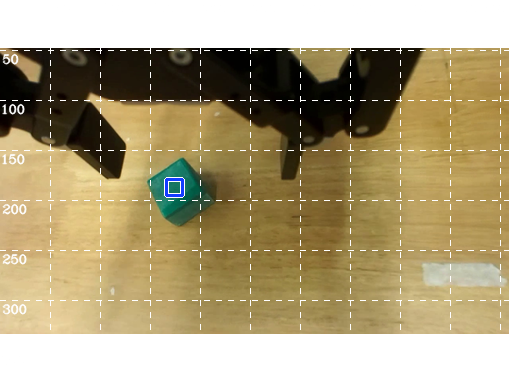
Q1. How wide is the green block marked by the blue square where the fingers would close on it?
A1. 35 mm

